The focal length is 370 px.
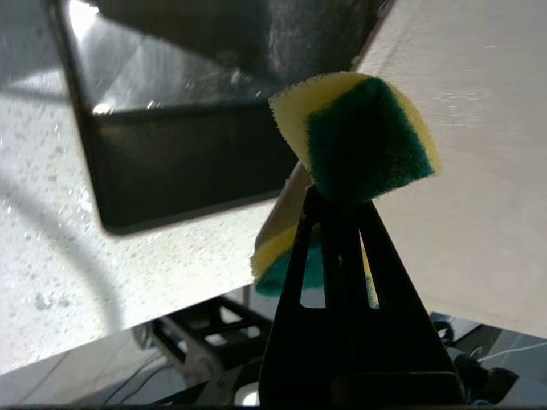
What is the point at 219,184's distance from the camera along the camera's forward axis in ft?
1.191

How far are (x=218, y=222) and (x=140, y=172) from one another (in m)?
0.103

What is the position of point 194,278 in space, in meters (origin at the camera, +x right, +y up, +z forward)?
(-0.073, -0.068, 0.344)

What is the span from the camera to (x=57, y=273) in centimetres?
27.6

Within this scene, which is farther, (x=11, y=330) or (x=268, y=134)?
(x=268, y=134)

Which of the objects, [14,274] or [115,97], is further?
[115,97]

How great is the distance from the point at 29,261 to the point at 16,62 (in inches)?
5.14

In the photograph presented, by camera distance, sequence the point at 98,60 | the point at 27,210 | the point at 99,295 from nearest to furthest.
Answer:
the point at 27,210
the point at 99,295
the point at 98,60

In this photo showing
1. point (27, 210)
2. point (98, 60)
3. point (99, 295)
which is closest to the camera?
point (27, 210)

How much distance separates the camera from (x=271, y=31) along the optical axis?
1.637 feet

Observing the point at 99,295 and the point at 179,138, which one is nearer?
the point at 99,295

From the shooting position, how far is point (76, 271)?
283 mm

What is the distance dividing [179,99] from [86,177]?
0.252 m

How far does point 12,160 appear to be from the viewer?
226 mm

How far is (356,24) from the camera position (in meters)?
0.557

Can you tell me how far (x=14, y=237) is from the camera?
24.9 centimetres

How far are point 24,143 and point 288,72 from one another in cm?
38.5

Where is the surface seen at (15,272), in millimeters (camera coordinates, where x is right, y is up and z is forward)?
(-174, -46, 261)

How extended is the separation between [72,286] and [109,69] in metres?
0.253

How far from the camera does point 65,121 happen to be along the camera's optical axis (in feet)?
0.751

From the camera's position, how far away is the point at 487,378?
601 mm

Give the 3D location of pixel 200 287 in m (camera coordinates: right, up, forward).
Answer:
(-0.069, -0.078, 0.354)

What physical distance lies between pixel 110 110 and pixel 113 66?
0.162 feet
